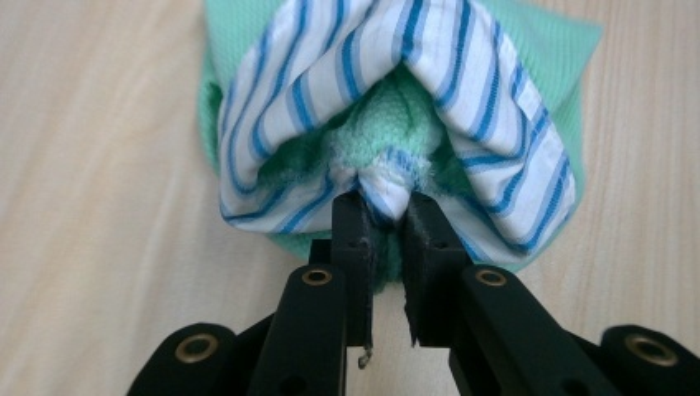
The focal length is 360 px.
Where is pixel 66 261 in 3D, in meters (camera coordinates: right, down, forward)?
(-0.111, 0.025, 0.139)

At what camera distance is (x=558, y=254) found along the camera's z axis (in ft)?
0.472

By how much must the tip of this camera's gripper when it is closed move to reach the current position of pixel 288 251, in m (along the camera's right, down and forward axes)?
(-0.033, 0.013, 0.024)

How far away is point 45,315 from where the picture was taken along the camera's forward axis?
13.5cm

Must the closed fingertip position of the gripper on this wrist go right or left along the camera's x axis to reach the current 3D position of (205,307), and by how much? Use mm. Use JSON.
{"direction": "left", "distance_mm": 65}

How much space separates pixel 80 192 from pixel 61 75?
5.5 centimetres

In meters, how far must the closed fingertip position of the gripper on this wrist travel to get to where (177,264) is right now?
0.084

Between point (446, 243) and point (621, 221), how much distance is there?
115mm

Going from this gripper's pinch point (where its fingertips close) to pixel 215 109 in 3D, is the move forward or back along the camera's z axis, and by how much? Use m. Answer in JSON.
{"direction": "forward", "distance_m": 0.033}

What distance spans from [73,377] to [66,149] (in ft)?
0.294

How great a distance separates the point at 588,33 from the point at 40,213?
0.248 meters

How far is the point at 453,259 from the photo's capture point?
76mm

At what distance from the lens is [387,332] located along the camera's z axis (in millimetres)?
136

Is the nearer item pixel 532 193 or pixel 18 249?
pixel 532 193

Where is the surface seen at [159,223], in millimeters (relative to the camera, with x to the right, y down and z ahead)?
(-76, 10, 143)

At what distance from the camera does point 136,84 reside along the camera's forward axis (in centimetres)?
15.5

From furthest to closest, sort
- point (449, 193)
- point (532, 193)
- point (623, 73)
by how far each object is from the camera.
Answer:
point (623, 73)
point (449, 193)
point (532, 193)

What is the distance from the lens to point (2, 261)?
0.454ft

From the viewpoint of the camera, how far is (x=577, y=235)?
0.146m

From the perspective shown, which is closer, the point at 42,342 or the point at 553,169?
the point at 553,169

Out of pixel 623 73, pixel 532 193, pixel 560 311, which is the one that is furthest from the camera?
pixel 623 73

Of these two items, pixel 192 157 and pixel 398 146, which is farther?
pixel 192 157

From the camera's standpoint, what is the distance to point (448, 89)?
88 millimetres

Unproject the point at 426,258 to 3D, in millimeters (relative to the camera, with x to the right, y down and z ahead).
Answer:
(16, 13, 77)

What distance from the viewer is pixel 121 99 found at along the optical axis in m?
0.154

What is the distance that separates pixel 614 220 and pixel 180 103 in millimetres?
190

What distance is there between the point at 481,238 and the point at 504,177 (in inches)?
0.84
